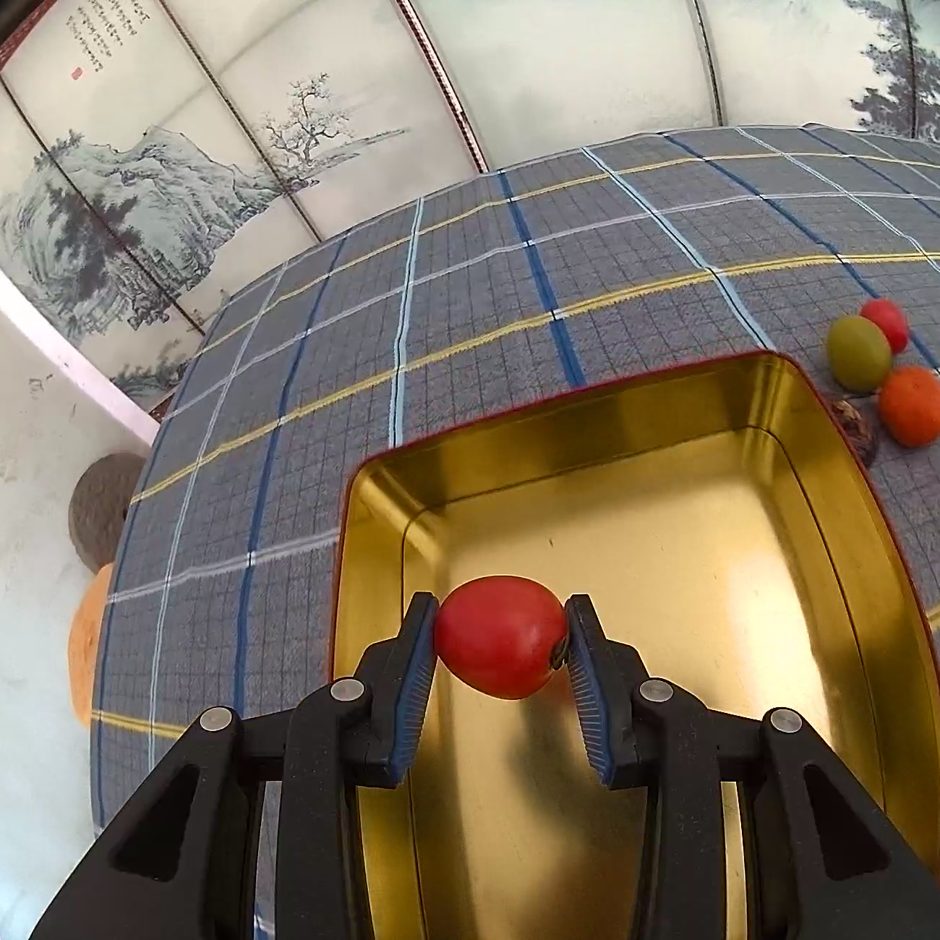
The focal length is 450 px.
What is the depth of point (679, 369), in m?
0.14
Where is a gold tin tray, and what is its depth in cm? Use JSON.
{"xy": [723, 530], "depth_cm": 15.6}
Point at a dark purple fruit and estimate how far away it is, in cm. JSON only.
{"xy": [856, 426], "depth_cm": 13.2}
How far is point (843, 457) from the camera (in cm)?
11.0
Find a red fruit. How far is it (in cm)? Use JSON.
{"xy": [502, 631], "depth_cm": 9.9}
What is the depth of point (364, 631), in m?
0.15
